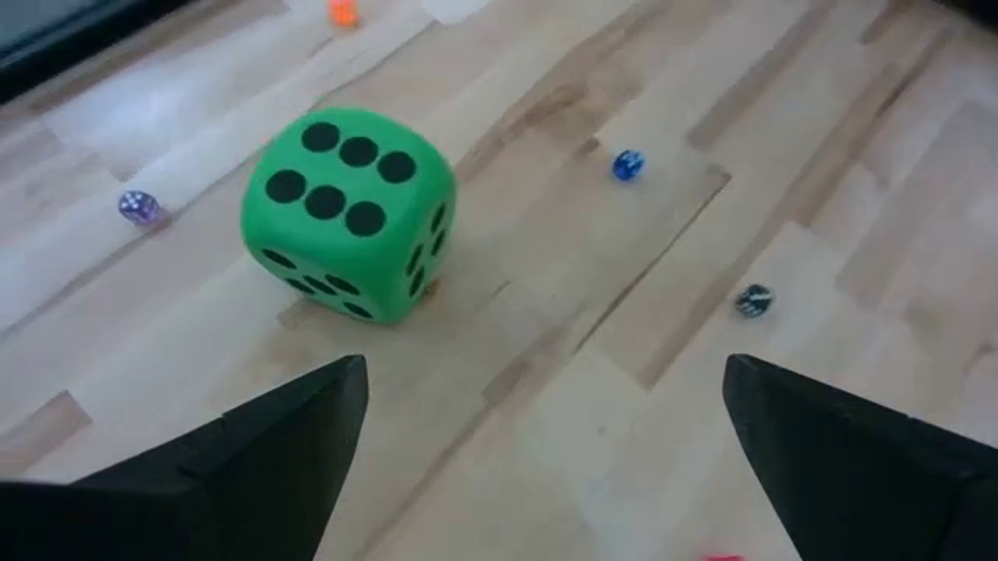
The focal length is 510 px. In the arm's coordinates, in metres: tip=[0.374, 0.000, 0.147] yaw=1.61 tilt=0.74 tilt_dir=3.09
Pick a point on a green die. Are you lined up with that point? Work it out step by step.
Green die: at (348, 203)
Going straight down, the gripper lands at: (497, 441)
Error right in the image ≈ -0.070 m
Error up in the image ≈ 0.089 m
Image right, in the arm's axes = (cos(yaw), sin(yaw)) = (cos(1.61), sin(1.61)) = (-0.039, 0.999)
Image up, in the arm's axes = (-sin(yaw), cos(yaw)) = (-0.999, -0.039)
Move = error right × image right + error up × image up = -0.070 × (-0.039, 0.999) + 0.089 × (-0.999, -0.039) = (-0.086, -0.073) m
Goal = tip + move = (0.374, 0.000) + (-0.086, -0.073) = (0.288, -0.073) m
Distance to move = √((-0.086)² + (-0.073)²) = 0.113 m
Lined up (within 0.02 m)? 0.113 ≥ 0.02, so no
